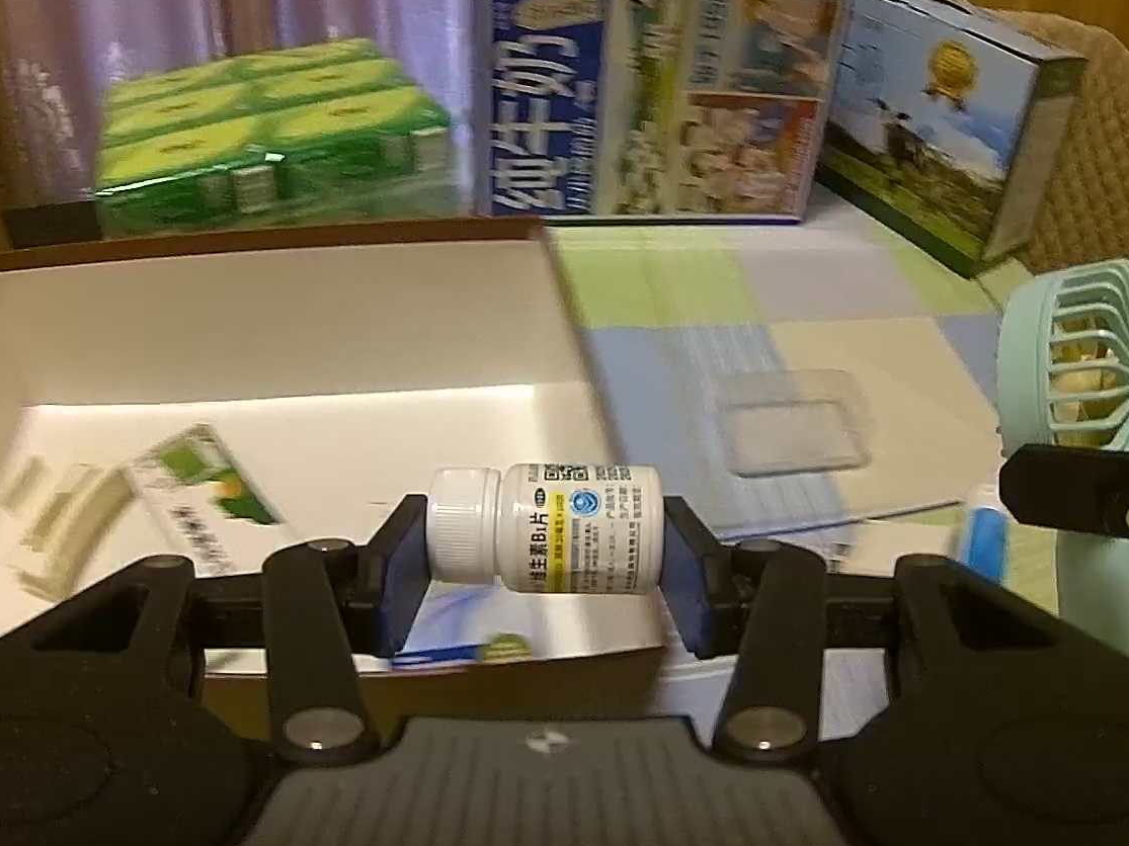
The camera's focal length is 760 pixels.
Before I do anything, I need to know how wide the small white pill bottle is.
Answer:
The small white pill bottle is approximately 2.4 centimetres in width.
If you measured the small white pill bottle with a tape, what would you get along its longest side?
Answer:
The actual length of the small white pill bottle is close to 4.1 centimetres.
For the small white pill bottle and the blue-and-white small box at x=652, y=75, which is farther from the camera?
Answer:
Ranking the small white pill bottle and the blue-and-white small box at x=652, y=75 by depth, the farther comes out as the blue-and-white small box.
